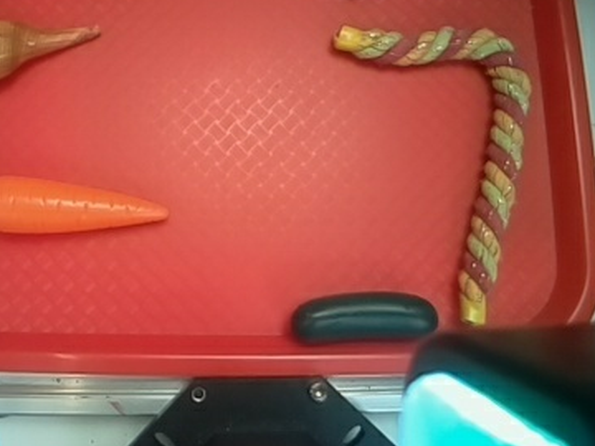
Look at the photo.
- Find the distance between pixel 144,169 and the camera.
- 28.2 cm
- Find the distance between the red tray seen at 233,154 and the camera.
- 29.0 cm
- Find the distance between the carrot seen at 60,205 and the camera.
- 26.0 cm
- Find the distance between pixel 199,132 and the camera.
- 28.8 cm
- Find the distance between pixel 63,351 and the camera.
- 25.9 cm
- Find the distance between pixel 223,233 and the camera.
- 28.7 cm
